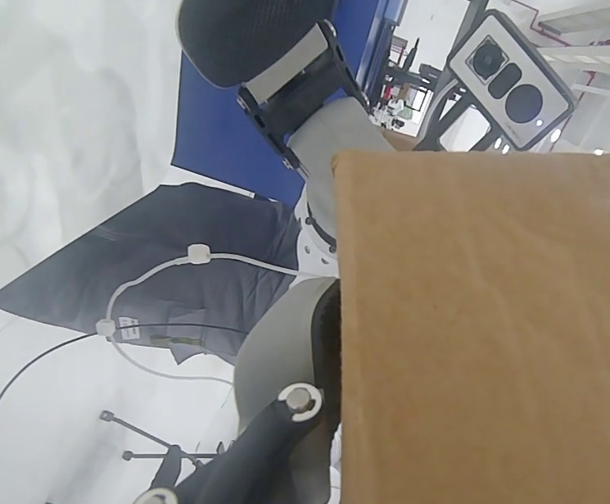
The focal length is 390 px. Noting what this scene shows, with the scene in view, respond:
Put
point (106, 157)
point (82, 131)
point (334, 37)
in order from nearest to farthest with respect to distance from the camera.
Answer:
1. point (334, 37)
2. point (82, 131)
3. point (106, 157)

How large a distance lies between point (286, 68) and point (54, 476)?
2.23 metres

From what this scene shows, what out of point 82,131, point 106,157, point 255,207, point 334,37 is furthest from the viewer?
point 255,207

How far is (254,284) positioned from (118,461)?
219.0cm

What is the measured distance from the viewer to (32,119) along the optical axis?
11.31 inches

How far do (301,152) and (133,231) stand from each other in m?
0.75

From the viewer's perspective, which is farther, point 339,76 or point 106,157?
point 106,157

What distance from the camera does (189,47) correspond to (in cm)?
15.4

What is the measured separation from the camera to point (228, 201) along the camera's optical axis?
94.6 cm

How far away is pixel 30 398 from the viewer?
1.50m

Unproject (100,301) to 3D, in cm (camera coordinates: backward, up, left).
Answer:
(-76.1, -9.2, 38.1)

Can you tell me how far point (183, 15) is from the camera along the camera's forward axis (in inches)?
5.82

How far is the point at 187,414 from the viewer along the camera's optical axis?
3.27 meters

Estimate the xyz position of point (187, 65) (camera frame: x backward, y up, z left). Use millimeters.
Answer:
(-501, 212, 134)

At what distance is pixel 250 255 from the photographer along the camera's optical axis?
883 millimetres

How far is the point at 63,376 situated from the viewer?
5.508ft

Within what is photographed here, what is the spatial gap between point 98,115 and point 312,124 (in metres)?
0.24

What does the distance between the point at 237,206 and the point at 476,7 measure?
1272mm

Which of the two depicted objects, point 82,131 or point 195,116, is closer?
point 82,131

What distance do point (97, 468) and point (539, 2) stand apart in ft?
27.01

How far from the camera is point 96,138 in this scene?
0.36 metres

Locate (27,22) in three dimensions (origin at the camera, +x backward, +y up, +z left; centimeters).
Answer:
(-26.2, 13.6, 16.5)

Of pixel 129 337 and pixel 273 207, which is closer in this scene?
pixel 129 337
